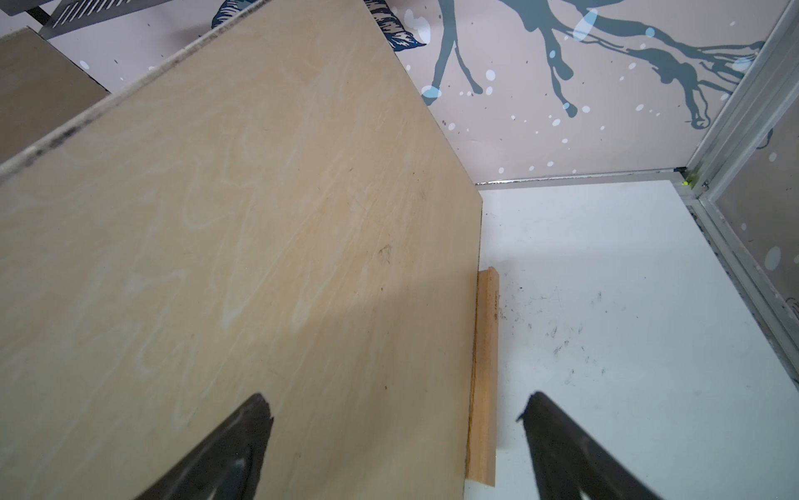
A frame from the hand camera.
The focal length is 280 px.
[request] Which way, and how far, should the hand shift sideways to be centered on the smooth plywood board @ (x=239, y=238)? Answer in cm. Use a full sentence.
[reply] The left/right gap between the gripper fingers and the smooth plywood board @ (x=239, y=238) measures 7 cm left.
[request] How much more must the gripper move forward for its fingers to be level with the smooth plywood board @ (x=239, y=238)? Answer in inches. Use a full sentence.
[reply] Along the gripper's pointing direction, the smooth plywood board @ (x=239, y=238) lies ahead of the fingertips by 2 in.
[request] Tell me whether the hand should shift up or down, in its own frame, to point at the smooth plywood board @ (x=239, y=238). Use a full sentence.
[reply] In the gripper's frame, pointing straight at the smooth plywood board @ (x=239, y=238) requires the gripper to move up.
